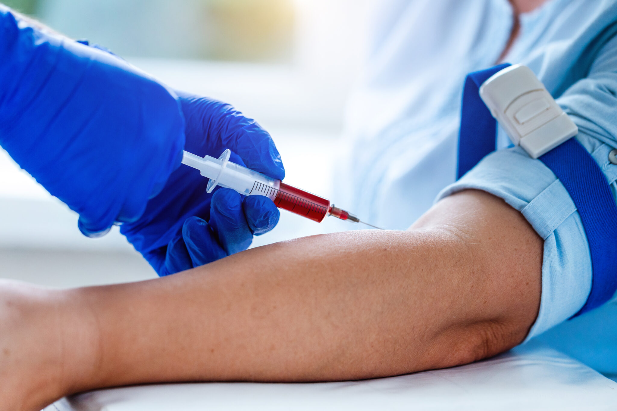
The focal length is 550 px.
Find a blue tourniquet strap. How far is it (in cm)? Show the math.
Location: (475, 122)
Endpoints: (459, 178), (482, 71)
Size in the image = √((482 - 459)² + (178 - 71)²) = 109 px
Actual size ≈ 6.9 cm
Depth = focal length · actual size / size in the image = 550 · 6.9 / 109 = 34.8 cm
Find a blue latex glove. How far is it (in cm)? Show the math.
Location: (198, 210)
Endpoints: (166, 275), (245, 117)
Size in the image = √((245 - 166)² + (275 - 117)²) = 177 px
Actual size ≈ 10.3 cm
Depth = focal length · actual size / size in the image = 550 · 10.3 / 177 = 32.0 cm
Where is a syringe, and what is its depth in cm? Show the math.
Location: (265, 188)
Endpoints: (182, 158), (380, 228)
Size in the image = √((380 - 182)² + (228 - 158)²) = 210 px
Actual size ≈ 11.6 cm
Depth = focal length · actual size / size in the image = 550 · 11.6 / 210 = 30.4 cm
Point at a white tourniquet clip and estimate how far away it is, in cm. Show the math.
Location: (527, 111)
Endpoints: (493, 75), (559, 144)
Size in the image = √((559 - 493)² + (144 - 75)²) = 95 px
Actual size ≈ 5.2 cm
Depth = focal length · actual size / size in the image = 550 · 5.2 / 95 = 30.1 cm
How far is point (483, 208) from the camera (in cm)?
29.5
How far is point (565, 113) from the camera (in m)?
0.299
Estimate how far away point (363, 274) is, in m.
0.268
